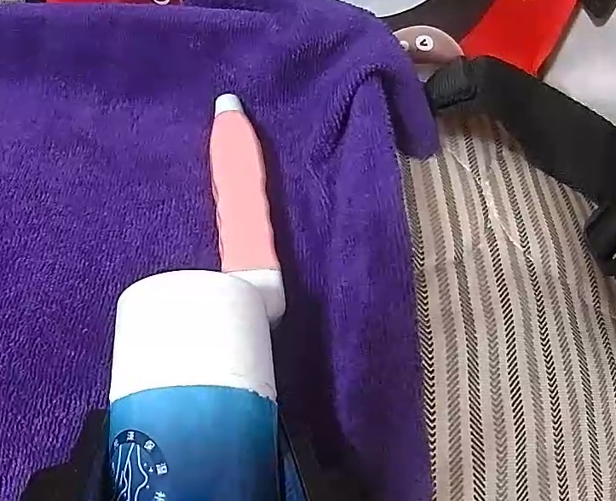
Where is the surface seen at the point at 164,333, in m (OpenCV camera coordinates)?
(-0.028, 0.016, 0.099)

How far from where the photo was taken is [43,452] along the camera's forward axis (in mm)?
109

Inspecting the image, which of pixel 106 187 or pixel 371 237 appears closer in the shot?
pixel 371 237

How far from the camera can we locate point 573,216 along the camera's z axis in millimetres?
204

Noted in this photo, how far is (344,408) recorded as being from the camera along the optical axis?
11.7 centimetres

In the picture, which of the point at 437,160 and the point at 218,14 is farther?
the point at 437,160

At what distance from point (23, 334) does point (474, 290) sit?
0.140 meters

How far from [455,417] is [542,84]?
14.7cm

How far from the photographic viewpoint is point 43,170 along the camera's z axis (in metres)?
0.155

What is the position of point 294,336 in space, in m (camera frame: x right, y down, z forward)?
(-0.003, 0.023, 0.138)

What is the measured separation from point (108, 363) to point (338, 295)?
62mm

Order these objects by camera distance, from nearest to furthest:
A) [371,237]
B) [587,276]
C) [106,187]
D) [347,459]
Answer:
[347,459]
[371,237]
[106,187]
[587,276]

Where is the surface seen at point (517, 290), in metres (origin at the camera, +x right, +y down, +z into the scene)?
(0.074, 0.012, 0.174)

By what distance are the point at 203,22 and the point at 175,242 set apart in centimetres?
7.8

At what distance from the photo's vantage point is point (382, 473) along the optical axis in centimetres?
9.8

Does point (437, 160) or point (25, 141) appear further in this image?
point (437, 160)

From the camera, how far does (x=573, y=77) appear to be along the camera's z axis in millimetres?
211

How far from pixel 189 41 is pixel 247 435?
0.442 feet

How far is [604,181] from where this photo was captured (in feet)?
0.634

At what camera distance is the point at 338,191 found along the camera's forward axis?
0.507 feet

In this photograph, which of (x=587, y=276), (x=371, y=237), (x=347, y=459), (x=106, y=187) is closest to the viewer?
(x=347, y=459)

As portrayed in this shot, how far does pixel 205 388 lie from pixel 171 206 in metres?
0.078

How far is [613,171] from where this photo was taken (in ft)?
0.617
